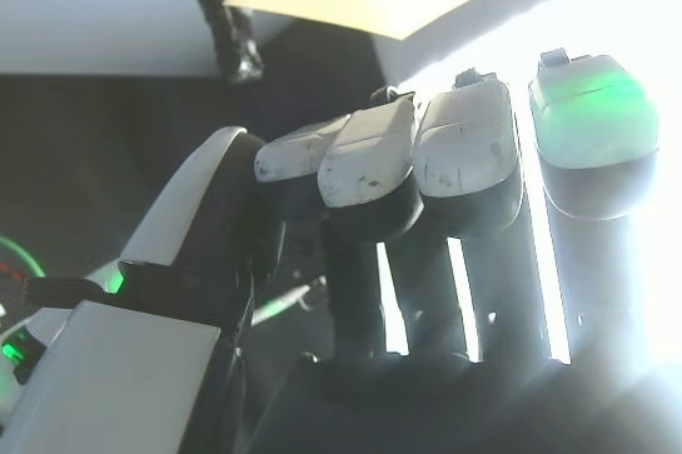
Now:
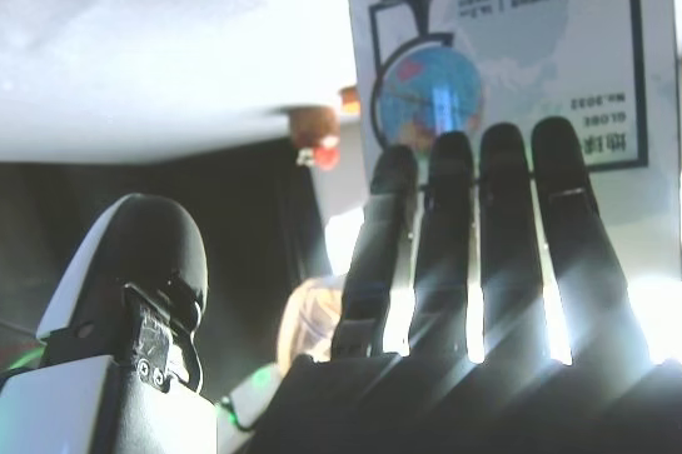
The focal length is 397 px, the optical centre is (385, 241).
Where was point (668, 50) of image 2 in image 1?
out of view
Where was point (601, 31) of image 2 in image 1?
out of view
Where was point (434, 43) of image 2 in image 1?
out of view
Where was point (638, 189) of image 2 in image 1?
out of view
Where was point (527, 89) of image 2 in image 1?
out of view
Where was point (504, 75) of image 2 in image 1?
out of view
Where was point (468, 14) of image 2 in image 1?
out of view
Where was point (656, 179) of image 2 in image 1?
out of view
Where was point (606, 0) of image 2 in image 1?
out of view
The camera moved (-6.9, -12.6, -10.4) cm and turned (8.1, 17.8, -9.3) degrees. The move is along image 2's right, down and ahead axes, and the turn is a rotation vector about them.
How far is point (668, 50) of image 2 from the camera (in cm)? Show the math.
Same point in image 1: out of view, so can't triangulate
Depth by eye ≈ 17.4 cm
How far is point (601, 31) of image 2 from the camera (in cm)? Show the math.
Same point in image 1: out of view, so can't triangulate
Depth by eye ≈ 18.2 cm
